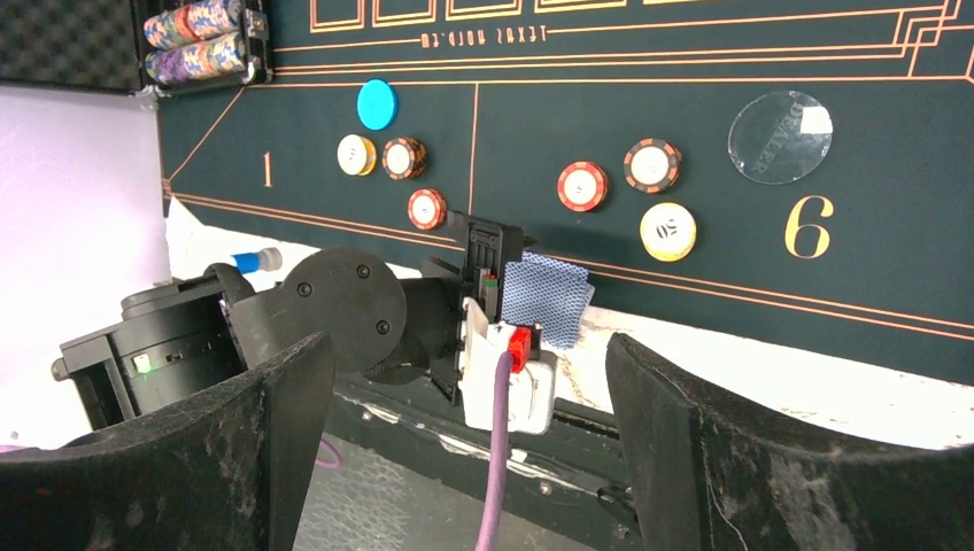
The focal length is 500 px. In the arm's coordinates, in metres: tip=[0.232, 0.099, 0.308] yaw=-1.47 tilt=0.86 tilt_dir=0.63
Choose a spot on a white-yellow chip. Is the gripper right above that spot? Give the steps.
White-yellow chip: at (667, 226)
Where the gripper would land: (666, 252)
Offset right in the picture: about 0.000 m
Offset up in the picture: about 0.020 m
Picture right, in the arm's axes = (cos(yaw), sin(yaw)) = (cos(-1.47), sin(-1.47)) = (0.101, -0.995)
Picture up, in the arm's axes = (-sin(yaw), cos(yaw)) = (0.995, 0.101)
Move = offset right * picture right + offset up * picture up = 0.000 * (0.101, -0.995) + 0.020 * (0.995, 0.101) = (0.020, 0.002) m
Goal = tip + move = (0.232, 0.099) + (0.020, 0.002) = (0.252, 0.101) m
Length of the move = sqrt(0.020^2 + 0.002^2) = 0.02010 m
Lined up (within 0.02 m)? 0.02010 >= 0.02, so no
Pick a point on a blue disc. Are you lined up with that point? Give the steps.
Blue disc: at (377, 94)
Where the gripper would land: (666, 252)
Offset right in the picture: about -0.294 m
Offset up in the picture: about 0.150 m
Picture right, in the arm's axes = (cos(yaw), sin(yaw)) = (cos(-1.47), sin(-1.47)) = (0.101, -0.995)
Picture up, in the arm's axes = (-sin(yaw), cos(yaw)) = (0.995, 0.101)
Move = offset right * picture right + offset up * picture up = -0.294 * (0.101, -0.995) + 0.150 * (0.995, 0.101) = (0.120, 0.308) m
Goal = tip + move = (0.232, 0.099) + (0.120, 0.308) = (0.352, 0.407) m
Length of the move = sqrt(0.120^2 + 0.308^2) = 0.331 m
Lined up (within 0.02 m)? 0.331 >= 0.02, so no
